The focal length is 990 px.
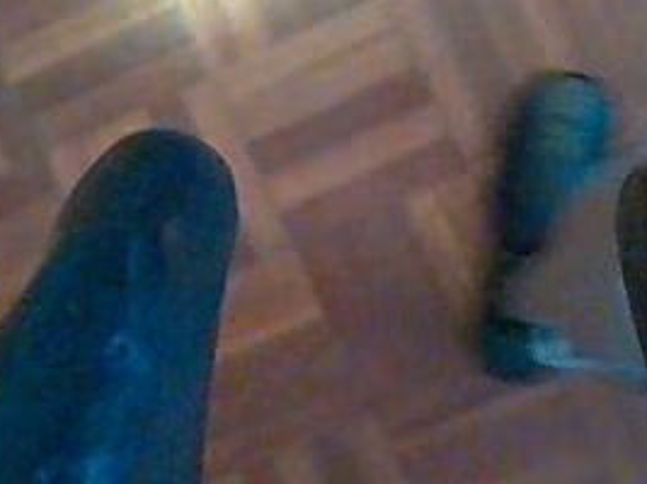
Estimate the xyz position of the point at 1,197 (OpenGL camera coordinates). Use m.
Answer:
(-0.219, 0.031, -0.678)

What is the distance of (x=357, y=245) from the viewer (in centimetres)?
66.3

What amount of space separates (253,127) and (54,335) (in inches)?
23.41

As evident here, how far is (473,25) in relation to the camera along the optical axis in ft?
2.042

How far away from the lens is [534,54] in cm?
62.2

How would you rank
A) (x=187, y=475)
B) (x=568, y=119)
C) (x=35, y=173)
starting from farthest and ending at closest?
(x=35, y=173)
(x=568, y=119)
(x=187, y=475)

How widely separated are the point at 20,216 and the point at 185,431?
63.2 centimetres

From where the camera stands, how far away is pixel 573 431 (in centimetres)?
66.9

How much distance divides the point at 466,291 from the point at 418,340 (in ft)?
0.159

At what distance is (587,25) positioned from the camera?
0.615 m

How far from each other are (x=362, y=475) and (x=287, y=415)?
0.066m

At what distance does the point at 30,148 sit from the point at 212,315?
620 millimetres

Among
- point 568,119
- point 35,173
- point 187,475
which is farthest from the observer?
point 35,173

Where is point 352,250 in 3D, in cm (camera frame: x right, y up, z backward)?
(2.0, -0.5, -66.5)

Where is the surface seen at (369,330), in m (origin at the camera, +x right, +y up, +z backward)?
(0.032, -0.059, -0.680)

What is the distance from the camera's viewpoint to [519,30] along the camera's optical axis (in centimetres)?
61.9

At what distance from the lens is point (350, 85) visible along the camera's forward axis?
0.640 metres

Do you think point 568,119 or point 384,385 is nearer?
point 568,119

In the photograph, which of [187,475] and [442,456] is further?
[442,456]

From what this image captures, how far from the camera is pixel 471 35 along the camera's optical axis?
24.55 inches

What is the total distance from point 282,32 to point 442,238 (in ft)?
0.564

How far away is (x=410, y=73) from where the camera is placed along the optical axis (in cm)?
63.3
